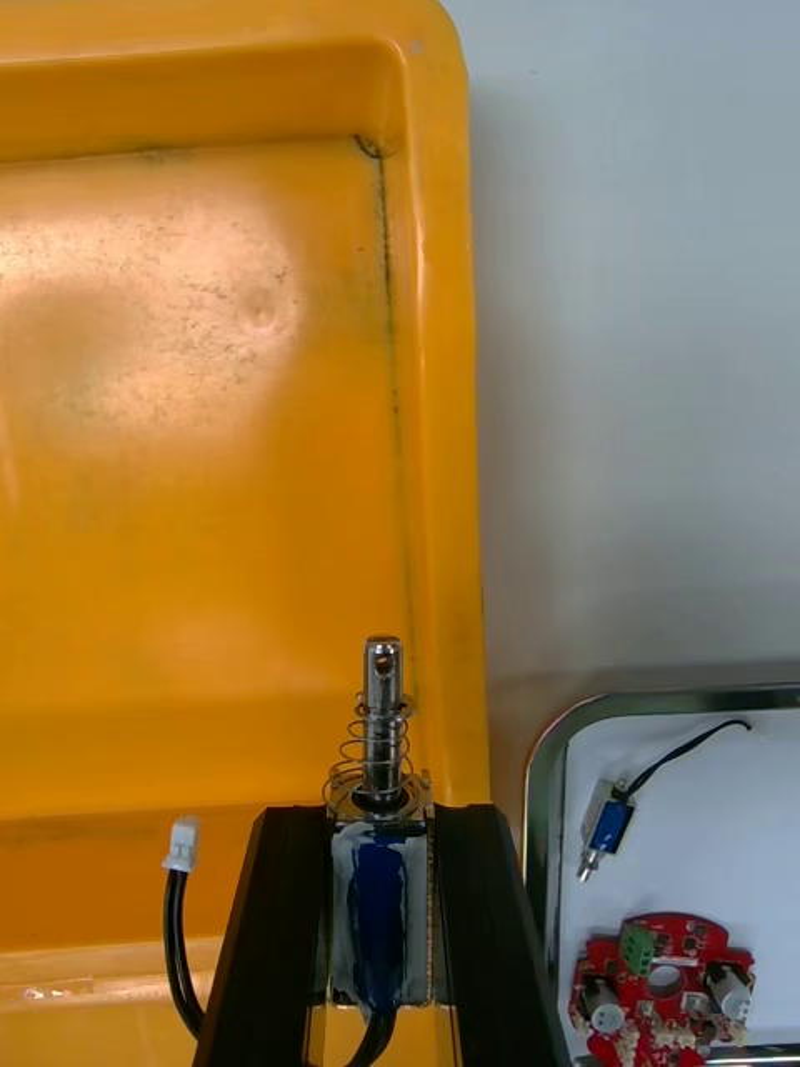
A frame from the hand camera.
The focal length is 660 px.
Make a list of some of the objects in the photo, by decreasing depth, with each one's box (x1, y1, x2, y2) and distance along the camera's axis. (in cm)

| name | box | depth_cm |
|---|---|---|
| red circuit board | [570, 914, 753, 1067] | 32.7 |
| metal-rimmed white tray | [523, 669, 800, 1062] | 30.9 |
| yellow plastic tray | [0, 0, 488, 1067] | 25.0 |

